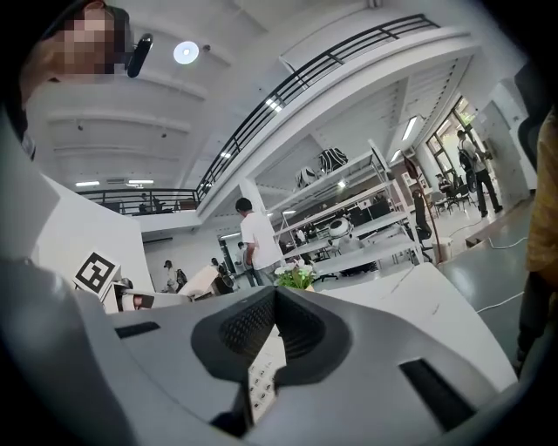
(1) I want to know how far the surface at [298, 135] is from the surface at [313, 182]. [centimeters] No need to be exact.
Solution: roughly 76 centimeters
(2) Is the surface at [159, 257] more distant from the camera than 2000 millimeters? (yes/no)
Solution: Yes
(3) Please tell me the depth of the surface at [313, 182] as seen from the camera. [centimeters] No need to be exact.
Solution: 185 centimeters.
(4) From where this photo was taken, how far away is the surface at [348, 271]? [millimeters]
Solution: 2425 millimeters.
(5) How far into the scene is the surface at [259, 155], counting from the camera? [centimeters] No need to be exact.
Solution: Depth: 213 centimeters.
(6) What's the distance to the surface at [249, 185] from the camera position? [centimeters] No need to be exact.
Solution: I'd estimate 243 centimeters.
